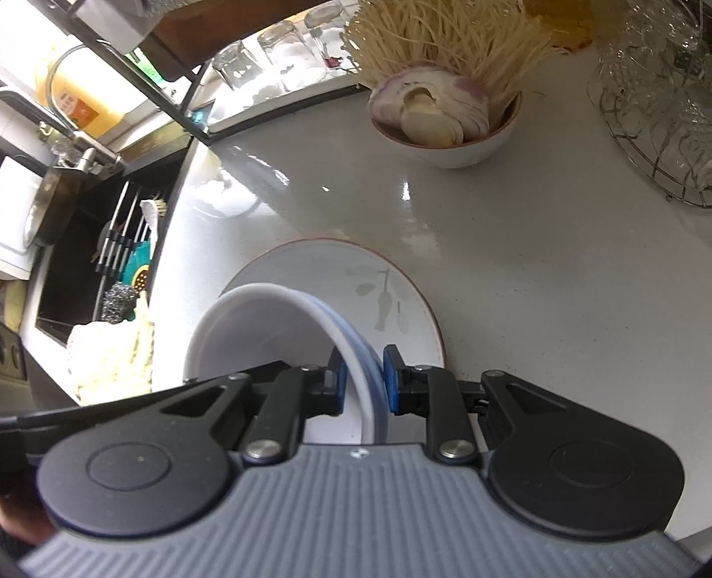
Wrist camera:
> From the camera, how far is pixel (x=159, y=193)? Tell me briefly.
0.529 m from the camera.
> how far behind pixel (x=592, y=288), depth-wise, is pixel (x=131, y=240)? Tell me briefly.
That's about 0.353 m.
> How far off is the plate at (x=391, y=284) from whoever took this picture? Tell me briefly.
That's 0.199 m.
